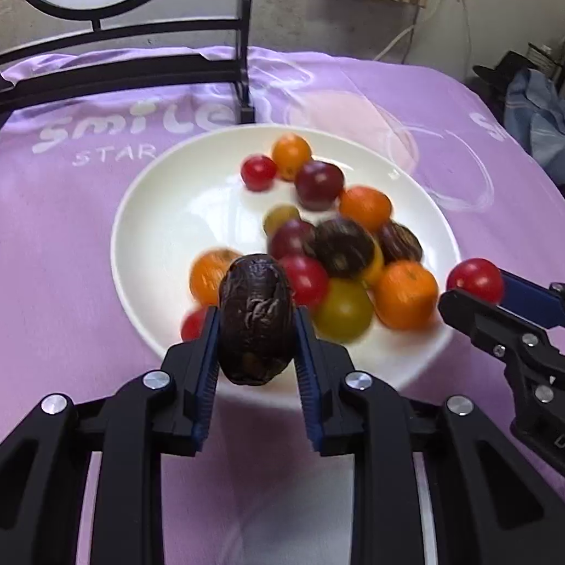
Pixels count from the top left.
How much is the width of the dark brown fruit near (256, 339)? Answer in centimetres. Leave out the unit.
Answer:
2.2
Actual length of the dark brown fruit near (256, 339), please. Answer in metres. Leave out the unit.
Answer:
0.043
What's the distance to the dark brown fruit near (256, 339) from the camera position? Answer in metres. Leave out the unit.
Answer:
0.094
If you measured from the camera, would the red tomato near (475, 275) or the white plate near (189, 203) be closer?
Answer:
red tomato
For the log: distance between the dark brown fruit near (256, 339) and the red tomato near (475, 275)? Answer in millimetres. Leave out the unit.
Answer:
105
